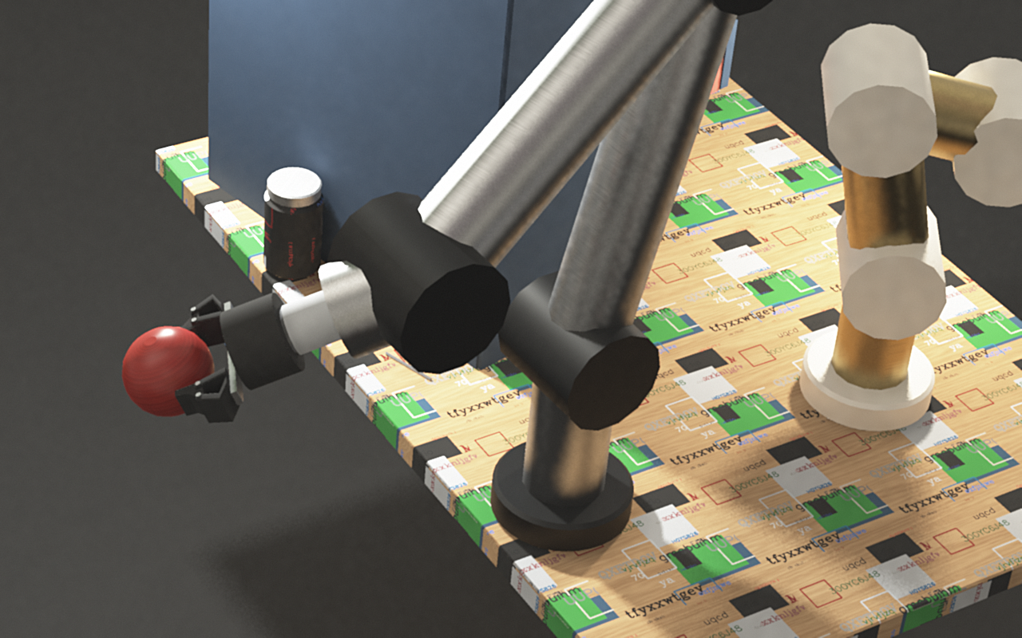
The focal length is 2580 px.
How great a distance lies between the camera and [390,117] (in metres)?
2.62

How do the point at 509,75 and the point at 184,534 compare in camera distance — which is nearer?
the point at 509,75

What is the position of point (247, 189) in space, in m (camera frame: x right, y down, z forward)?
(-0.292, -0.144, 2.866)

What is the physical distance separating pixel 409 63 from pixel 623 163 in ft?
1.23

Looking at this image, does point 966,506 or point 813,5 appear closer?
point 966,506

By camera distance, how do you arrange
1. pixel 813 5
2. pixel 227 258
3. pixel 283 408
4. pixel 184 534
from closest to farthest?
pixel 184 534 → pixel 283 408 → pixel 227 258 → pixel 813 5

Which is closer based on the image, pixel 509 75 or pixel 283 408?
pixel 509 75

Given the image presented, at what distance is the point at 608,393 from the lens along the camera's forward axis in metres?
2.37

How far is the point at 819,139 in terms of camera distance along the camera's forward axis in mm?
4328

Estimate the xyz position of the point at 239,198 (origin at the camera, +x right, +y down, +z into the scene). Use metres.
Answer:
(-0.303, -0.134, 2.885)

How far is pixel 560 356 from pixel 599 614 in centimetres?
24.9

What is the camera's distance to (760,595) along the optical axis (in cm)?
243.7

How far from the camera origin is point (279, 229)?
8.972 ft

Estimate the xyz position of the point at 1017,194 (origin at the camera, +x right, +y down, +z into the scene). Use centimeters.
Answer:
(49.8, -12.2, 254.0)

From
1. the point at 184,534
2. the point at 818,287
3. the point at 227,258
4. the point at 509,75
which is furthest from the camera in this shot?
the point at 227,258

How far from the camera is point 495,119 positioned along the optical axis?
2.12 metres

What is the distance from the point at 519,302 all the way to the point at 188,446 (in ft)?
4.19

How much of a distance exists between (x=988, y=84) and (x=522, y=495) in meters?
0.61

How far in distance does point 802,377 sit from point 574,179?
31.7 centimetres

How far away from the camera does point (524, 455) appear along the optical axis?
251.9 cm

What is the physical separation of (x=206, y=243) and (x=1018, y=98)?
68.22 inches

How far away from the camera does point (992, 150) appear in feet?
8.23

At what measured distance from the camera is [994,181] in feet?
8.30
